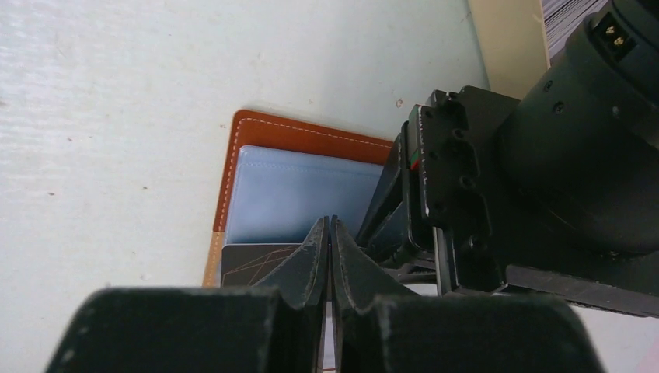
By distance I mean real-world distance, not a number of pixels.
The estimated distance from point (x=595, y=263) to point (x=5, y=239) is 21 centimetres.
From the lens, point (x=196, y=207) is about 15 centimetres away.
Point (x=581, y=227) sits 9 centimetres from the camera.
